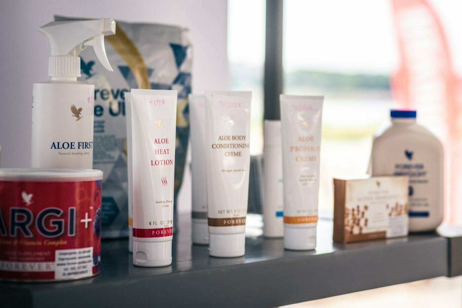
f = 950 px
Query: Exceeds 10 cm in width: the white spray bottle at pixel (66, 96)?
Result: No.
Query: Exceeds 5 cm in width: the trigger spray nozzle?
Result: Yes.
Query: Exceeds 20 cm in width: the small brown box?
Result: No.
